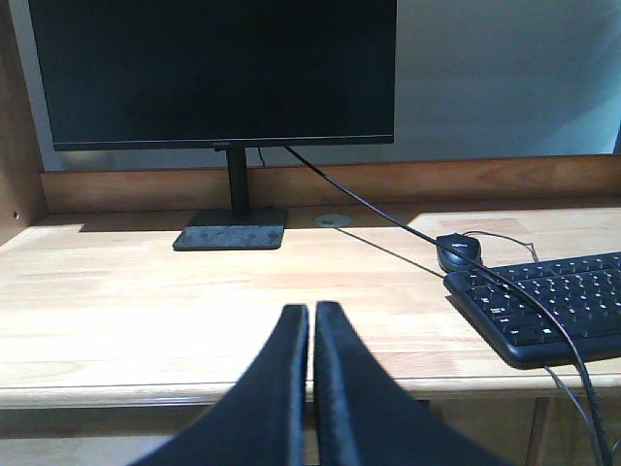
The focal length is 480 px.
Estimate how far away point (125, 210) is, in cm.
94.9
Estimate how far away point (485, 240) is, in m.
0.774
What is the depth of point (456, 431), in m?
0.066
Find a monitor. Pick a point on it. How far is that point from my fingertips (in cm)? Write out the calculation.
Where the fingertips would meet: pixel (311, 336), depth ≈ 12.0 cm
Monitor: pixel (214, 73), depth ≈ 72.3 cm
Ahead = object depth - fingertip depth = 72.3 - 12.0 = 60.3 cm
Right of the fingertips ≈ -14.5 cm
Down from the fingertips ≈ -24.5 cm
Total distance = √(ahead² + right² + down²) = √(60.3² + (-14.5)² + (-24.5)²) = 66.7 cm
